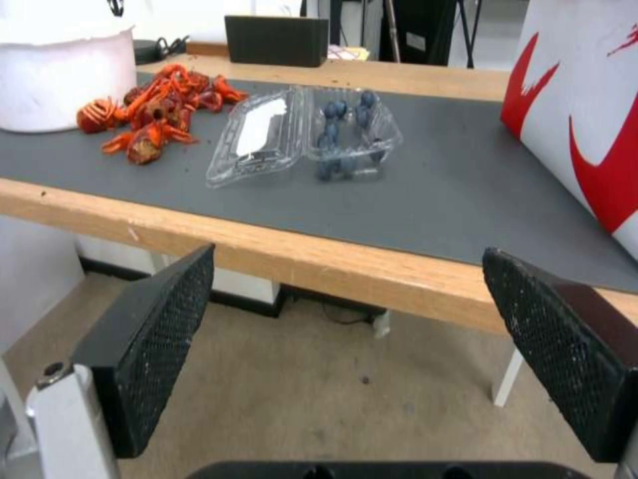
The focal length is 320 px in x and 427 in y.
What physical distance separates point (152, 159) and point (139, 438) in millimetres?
355

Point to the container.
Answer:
(352, 137)

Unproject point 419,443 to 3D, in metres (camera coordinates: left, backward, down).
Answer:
(-0.299, -0.964, 0.459)

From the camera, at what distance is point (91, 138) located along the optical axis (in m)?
0.423

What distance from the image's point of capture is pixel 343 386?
109.0 cm

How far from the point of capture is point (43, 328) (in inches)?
50.04

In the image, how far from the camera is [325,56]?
0.786 meters

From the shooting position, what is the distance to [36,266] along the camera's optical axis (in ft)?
4.172

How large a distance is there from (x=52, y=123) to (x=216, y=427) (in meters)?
0.800

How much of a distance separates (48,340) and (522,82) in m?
1.614

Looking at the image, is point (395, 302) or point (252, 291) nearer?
point (395, 302)

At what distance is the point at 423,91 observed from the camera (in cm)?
60.5

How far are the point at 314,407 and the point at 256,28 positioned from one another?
84.2 centimetres

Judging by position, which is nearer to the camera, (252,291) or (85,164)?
(85,164)

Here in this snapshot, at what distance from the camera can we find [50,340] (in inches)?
48.78

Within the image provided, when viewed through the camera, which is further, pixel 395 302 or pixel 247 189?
pixel 247 189

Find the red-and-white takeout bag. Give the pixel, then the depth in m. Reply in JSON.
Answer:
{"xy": [585, 114], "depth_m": 0.285}

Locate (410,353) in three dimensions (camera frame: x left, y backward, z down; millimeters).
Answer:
(-331, -1181, 312)

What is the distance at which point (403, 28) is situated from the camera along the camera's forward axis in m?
2.489
